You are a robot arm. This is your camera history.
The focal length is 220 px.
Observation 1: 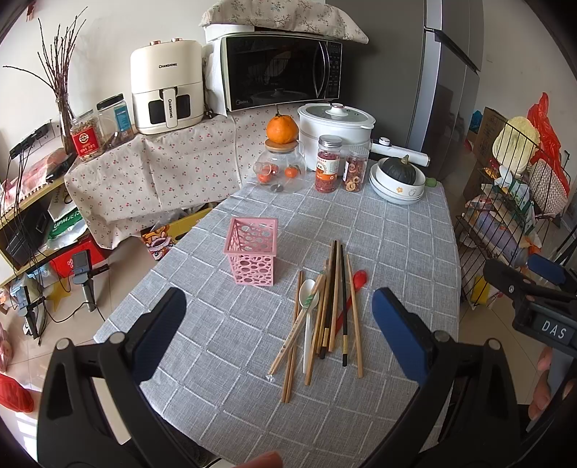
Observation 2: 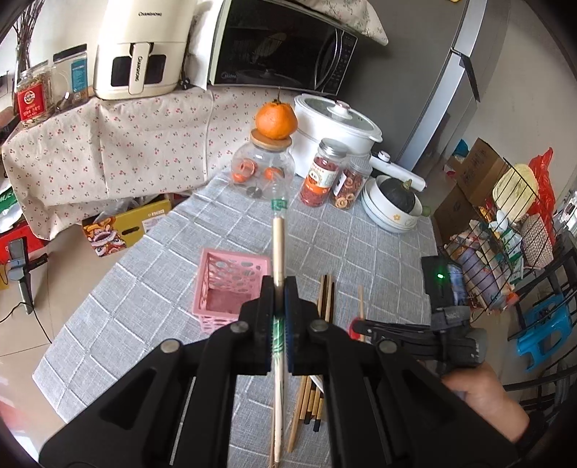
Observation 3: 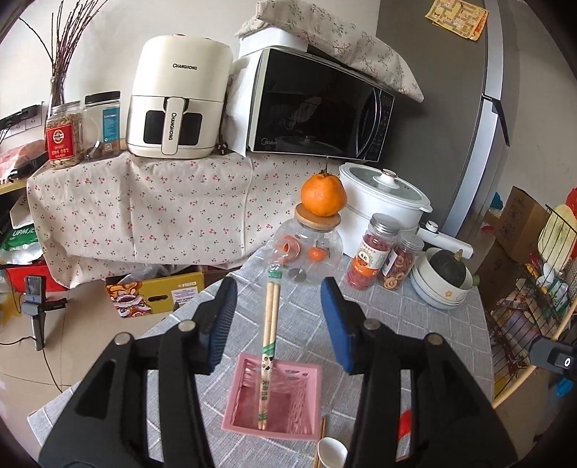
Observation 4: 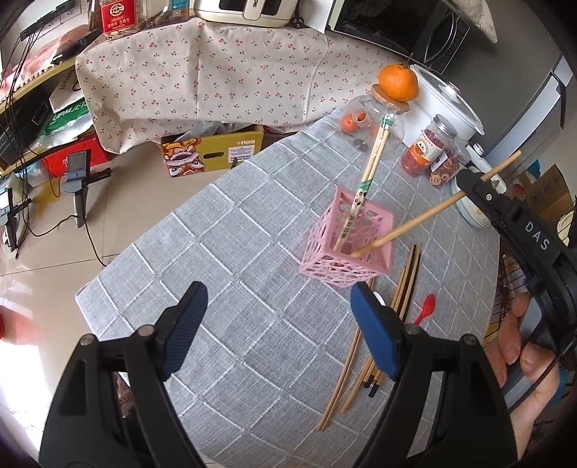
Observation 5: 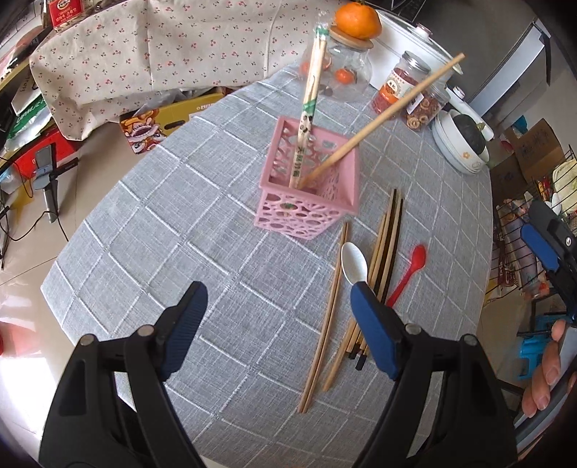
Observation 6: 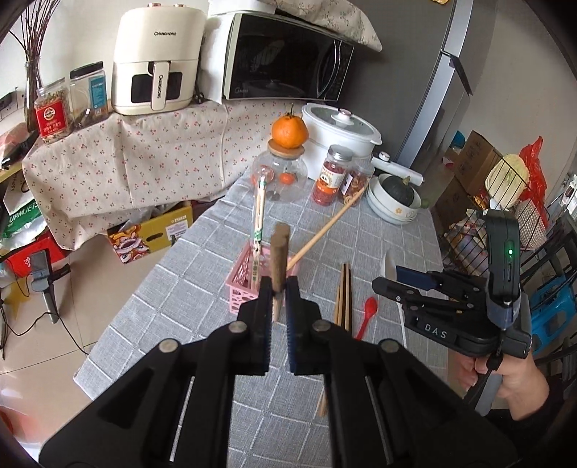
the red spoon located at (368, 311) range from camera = 0.37 metres
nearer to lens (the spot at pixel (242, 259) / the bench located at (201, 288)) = the spot at pixel (242, 259)
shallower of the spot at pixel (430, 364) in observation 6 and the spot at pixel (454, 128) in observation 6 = the spot at pixel (430, 364) in observation 6
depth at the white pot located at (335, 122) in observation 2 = 0.42 metres
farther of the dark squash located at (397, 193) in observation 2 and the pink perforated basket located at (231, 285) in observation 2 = the dark squash
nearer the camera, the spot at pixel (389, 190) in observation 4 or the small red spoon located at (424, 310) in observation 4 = the small red spoon located at (424, 310) in observation 4
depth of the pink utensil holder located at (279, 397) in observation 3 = 0.22 metres
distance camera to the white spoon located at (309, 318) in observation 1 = 0.34 metres
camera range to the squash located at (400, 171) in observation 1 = 0.51 metres
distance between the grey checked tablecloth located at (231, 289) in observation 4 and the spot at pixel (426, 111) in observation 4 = 0.51 metres
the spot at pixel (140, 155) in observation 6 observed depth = 0.46 metres
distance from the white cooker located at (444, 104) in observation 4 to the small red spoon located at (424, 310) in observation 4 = 0.40 metres
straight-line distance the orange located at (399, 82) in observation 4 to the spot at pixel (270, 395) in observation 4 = 0.50 metres
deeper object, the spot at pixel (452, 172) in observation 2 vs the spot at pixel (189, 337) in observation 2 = the spot at pixel (452, 172) in observation 2
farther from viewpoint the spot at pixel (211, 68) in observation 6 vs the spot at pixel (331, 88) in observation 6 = the spot at pixel (331, 88) in observation 6
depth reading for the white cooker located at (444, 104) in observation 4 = 0.32 metres
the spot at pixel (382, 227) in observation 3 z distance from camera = 0.36 metres
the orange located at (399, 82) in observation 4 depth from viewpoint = 0.28 metres
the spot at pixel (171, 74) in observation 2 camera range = 0.38 metres
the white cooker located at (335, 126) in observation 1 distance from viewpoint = 0.52 metres
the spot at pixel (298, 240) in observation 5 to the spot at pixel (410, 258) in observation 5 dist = 0.17 metres
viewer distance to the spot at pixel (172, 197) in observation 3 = 0.46 metres
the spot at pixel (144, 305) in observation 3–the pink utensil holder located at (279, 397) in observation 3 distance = 0.46 metres
